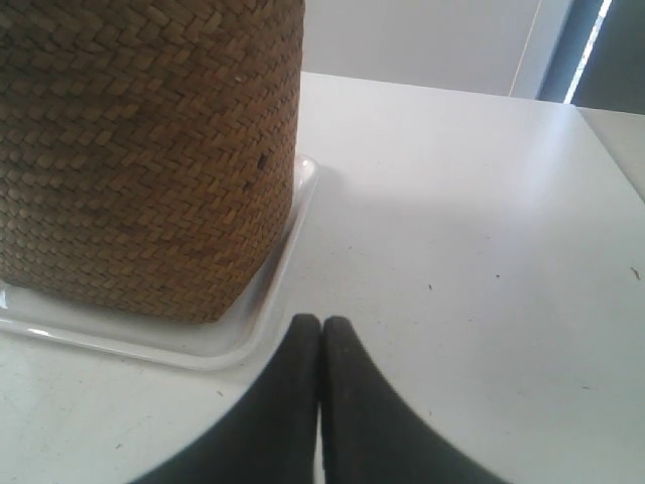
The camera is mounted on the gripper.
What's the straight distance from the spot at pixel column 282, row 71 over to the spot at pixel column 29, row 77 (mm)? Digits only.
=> 120
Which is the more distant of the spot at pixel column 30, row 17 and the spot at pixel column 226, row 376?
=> spot at pixel column 226, row 376
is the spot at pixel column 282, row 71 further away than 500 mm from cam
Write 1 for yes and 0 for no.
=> 0
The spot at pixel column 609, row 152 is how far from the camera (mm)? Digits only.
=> 573
